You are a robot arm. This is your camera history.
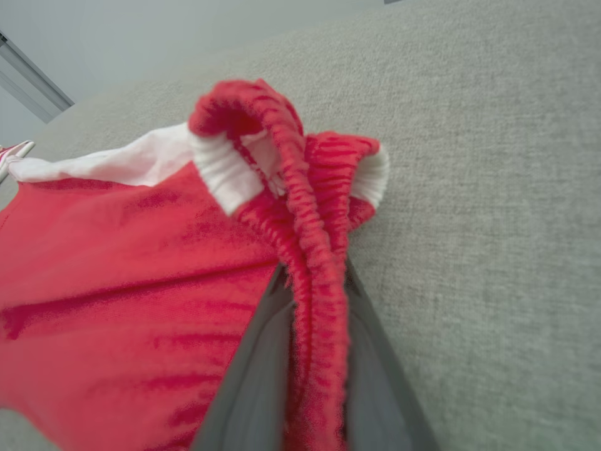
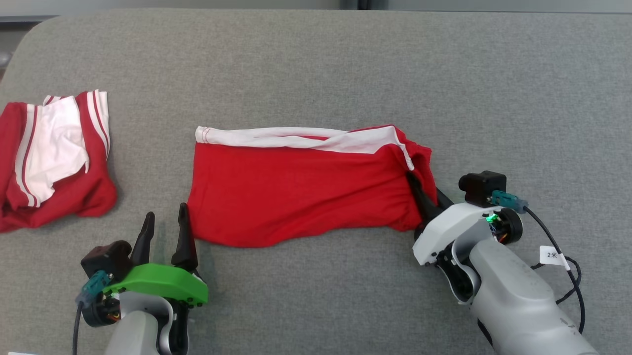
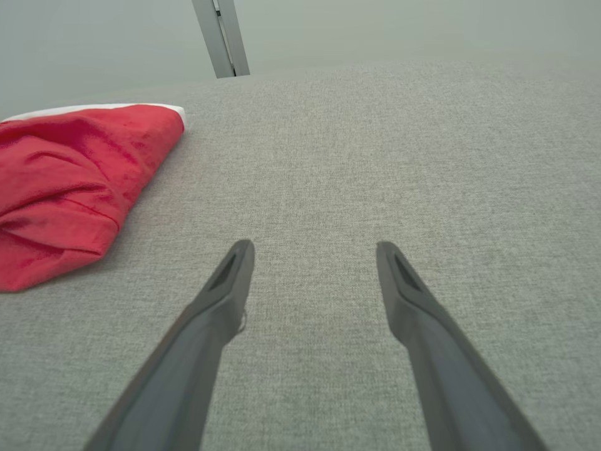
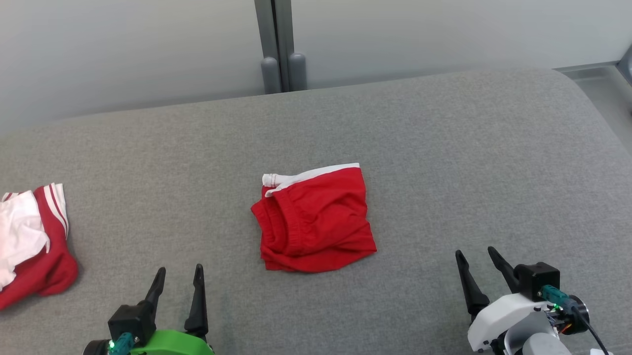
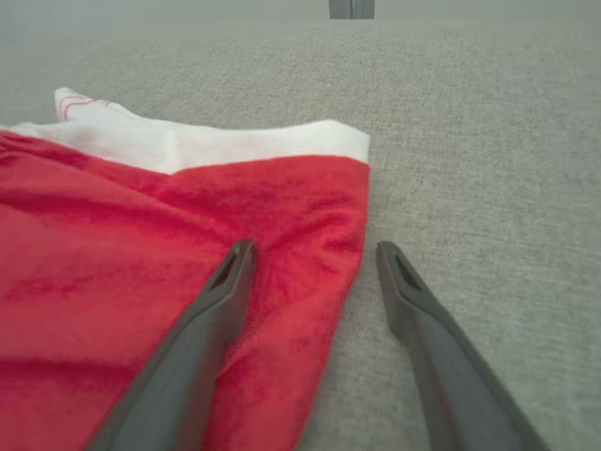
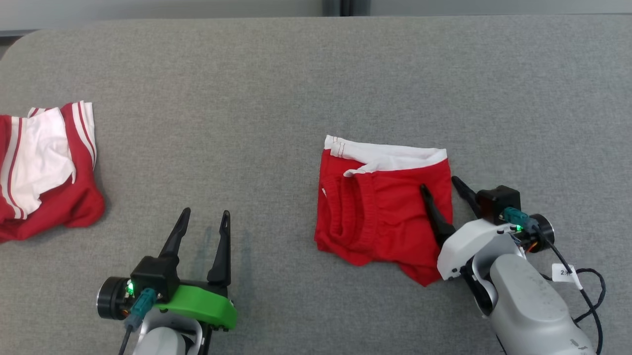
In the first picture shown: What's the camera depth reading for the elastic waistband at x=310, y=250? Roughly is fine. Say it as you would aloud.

eight centimetres

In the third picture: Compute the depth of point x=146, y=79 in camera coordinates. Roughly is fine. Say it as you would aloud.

sixty-seven centimetres

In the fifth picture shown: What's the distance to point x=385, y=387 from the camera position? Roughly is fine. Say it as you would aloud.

eight centimetres

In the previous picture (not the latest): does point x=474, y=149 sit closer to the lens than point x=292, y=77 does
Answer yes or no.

yes

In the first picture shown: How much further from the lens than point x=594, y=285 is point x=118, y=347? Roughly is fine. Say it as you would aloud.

four centimetres

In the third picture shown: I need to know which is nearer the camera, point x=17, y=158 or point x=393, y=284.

point x=393, y=284

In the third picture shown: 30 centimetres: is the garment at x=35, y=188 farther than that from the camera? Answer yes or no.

no

